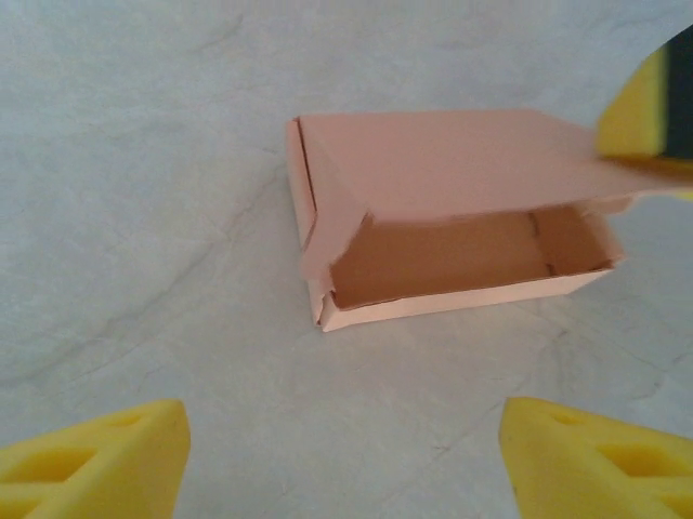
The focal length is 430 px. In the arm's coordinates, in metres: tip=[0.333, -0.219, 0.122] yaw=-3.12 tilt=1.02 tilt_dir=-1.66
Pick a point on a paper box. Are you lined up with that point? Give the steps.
Paper box: at (487, 227)
Going straight down, the gripper lands at: (302, 471)
Error right in the picture ≈ 0.108 m
Error up in the picture ≈ 0.134 m
Picture right, in the arm's axes = (cos(yaw), sin(yaw)) = (cos(-3.12), sin(-3.12)) = (-1.000, -0.022)
Picture up, in the arm's axes = (-sin(yaw), cos(yaw)) = (0.022, -1.000)
Move = error right × picture right + error up × picture up = 0.108 × (-1.000, -0.022) + 0.134 × (0.022, -1.000) = (-0.105, -0.136) m
Target = tip + move = (0.333, -0.219) + (-0.105, -0.136) = (0.228, -0.355) m
Length of the move = √((-0.105)² + (-0.136)²) = 0.172 m
Lined up (within 0.02 m)? 0.172 ≥ 0.02, so no
